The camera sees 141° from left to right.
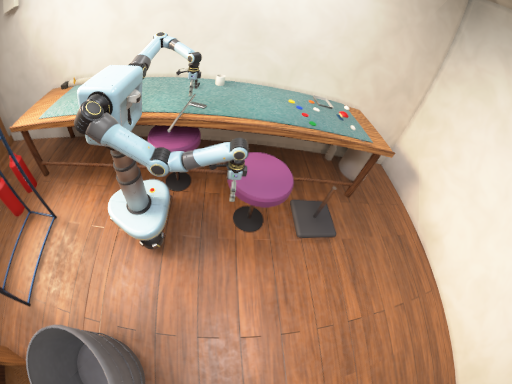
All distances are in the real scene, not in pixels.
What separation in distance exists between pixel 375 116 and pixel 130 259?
116.08 inches

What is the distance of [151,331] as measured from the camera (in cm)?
102.0

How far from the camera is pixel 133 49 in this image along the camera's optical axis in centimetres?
138.7

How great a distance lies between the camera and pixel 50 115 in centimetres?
105.7

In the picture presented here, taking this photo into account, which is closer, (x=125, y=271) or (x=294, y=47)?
(x=125, y=271)

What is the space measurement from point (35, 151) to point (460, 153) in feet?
14.844

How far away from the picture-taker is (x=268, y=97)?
66.51 inches

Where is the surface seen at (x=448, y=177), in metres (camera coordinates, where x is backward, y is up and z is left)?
(-1.641, 0.164, -2.183)

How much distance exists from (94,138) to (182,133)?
0.929 metres

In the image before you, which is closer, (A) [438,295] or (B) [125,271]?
(B) [125,271]

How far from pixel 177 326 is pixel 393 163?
10.491ft

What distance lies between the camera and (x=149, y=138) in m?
1.359

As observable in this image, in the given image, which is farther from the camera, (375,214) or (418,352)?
(375,214)

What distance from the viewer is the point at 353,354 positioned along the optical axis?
1.114 m

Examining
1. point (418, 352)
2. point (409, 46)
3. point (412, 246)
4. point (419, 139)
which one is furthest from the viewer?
point (419, 139)

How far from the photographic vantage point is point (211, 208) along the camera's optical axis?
1746 millimetres

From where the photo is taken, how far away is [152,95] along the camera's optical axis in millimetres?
1400

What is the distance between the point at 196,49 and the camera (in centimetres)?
151.8

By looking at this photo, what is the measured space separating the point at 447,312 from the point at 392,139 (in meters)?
2.390

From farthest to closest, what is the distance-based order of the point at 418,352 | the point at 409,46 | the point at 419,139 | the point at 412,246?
the point at 419,139
the point at 412,246
the point at 409,46
the point at 418,352

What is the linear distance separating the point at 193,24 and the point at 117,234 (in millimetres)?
1872

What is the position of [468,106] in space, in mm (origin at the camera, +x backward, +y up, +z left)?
(-1266, 930, -2312)

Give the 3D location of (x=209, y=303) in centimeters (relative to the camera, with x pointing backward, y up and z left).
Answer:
(-124.4, -75.3, 31.4)
